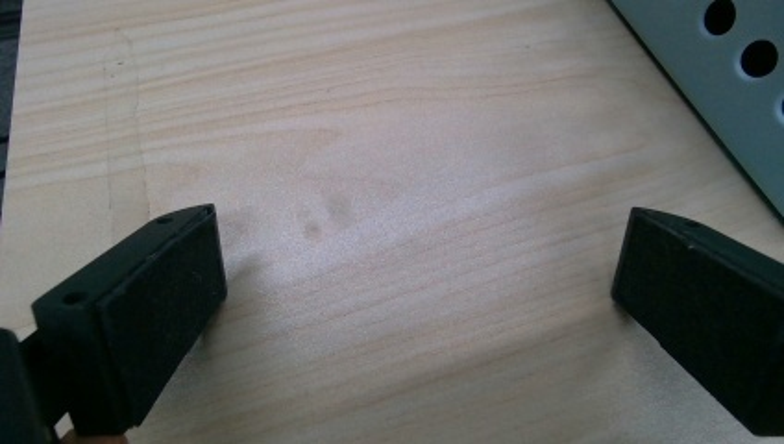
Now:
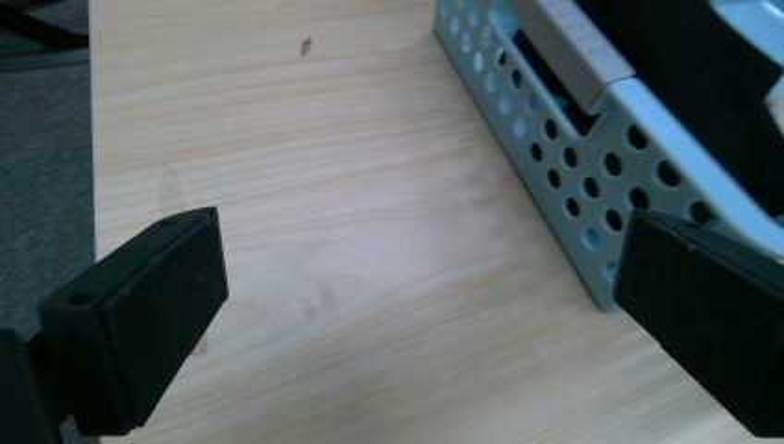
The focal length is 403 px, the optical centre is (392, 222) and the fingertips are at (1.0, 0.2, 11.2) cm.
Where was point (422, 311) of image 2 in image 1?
[490, 233]
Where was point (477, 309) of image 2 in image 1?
[582, 233]
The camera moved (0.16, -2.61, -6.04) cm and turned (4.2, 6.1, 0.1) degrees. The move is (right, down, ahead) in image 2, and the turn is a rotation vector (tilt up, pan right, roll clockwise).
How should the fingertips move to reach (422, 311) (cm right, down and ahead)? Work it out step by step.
In image 1: (490, 233)
Lens distortion: small
With the camera's turn undone = (490, 233) rotated by (-4.2, -6.1, -0.1) degrees = (446, 262)
Parallax in y = 262 - 311 = -49 px
Pixels from centre = 262 - 222 = 40 px
Depth = (focal length × move down - pixels from centre × move ahead) / parallax = (403 × (-2.61) - 40 × (-6.04)) / (-49) = (-1051.83 - (-241.6)) / (-49) = -810.23 / (-49) = 16.5 cm
Right of the camera = (x - centre x) × depth / focal length = (422 - 392) × 16.5 / 403 = 1.2 cm
Down from the camera = (y - centre y) × depth / focal length = (311 - 222) × 16.5 / 403 = 3.6 cm
From the fingertips = (right, down, depth) - fingertips = (1.2, 3.6, 16.5) - (1.0, 0.2, 11.2) = (0.2, 3.4, 5.3) cm
Between the fingers? no
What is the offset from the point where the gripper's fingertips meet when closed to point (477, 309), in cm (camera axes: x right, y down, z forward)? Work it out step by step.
In image 1: (582, 233)
Lens distortion: small
With the camera's turn undone = (582, 233) rotated by (-4.2, -6.1, -0.1) degrees = (533, 261)
Parallax in x = 533 - 477 = 56 px
Pixels from centre = 533 - 392 = 141 px
Depth = (focal length × move right - pixels from centre × move ahead) / parallax = (403 × 0.16 - 141 × (-6.04)) / 56 = (64.48 - (-851.64)) / 56 = 916.12 / 56 = 16.4 cm
Right of the camera = (x - centre x) × depth / focal length = (477 - 392) × 16.4 / 403 = 3.5 cm
Down from the camera = (y - centre y) × depth / focal length = (309 - 222) × 16.4 / 403 = 3.5 cm
From the fingertips = (right, down, depth) - fingertips = (3.5, 3.5, 16.4) - (1.0, 0.2, 11.2) = (2.5, 3.3, 5.2) cm
Between the fingers? no
